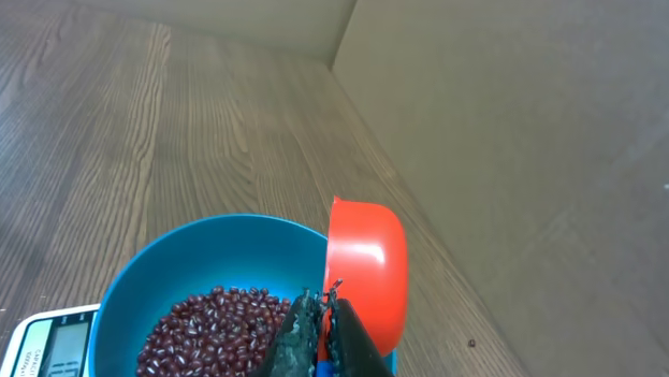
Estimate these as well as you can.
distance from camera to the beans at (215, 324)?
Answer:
242 mm
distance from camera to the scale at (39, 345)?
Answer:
228 mm
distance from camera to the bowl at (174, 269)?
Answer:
238 mm
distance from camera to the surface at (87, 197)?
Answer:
351 mm
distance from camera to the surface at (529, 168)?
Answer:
383 mm
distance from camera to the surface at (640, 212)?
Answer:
290 mm
